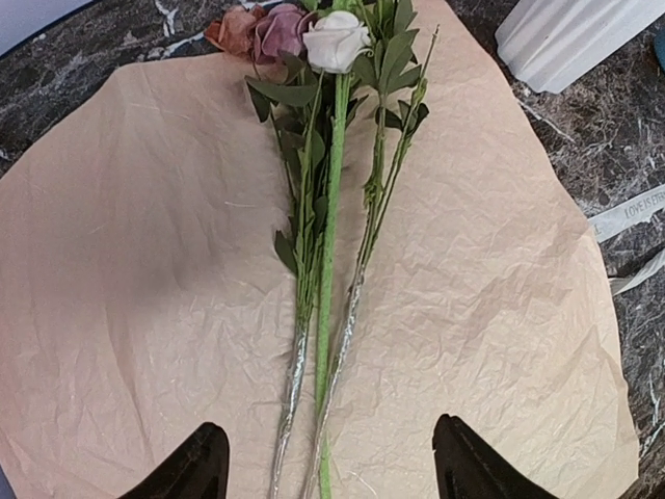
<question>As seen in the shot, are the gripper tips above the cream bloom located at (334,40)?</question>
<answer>no</answer>
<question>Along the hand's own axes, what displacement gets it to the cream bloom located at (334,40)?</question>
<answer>0.3 cm right, then 12.4 cm up, then 15.4 cm forward</answer>
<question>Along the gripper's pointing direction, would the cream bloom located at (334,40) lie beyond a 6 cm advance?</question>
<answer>yes</answer>
